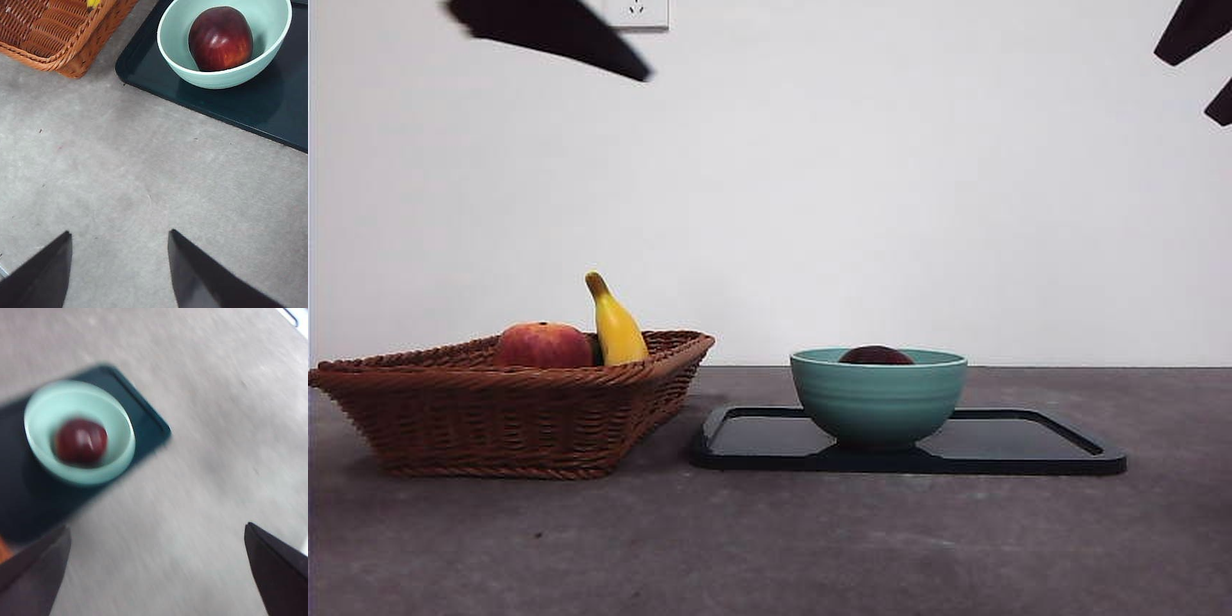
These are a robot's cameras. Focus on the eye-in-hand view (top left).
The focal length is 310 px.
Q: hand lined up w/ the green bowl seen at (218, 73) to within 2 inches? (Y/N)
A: N
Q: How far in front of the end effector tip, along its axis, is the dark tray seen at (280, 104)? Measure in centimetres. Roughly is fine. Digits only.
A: 20
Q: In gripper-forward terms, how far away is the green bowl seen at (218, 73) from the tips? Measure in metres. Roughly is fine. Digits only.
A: 0.18
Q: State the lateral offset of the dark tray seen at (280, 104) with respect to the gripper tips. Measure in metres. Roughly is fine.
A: 0.15 right
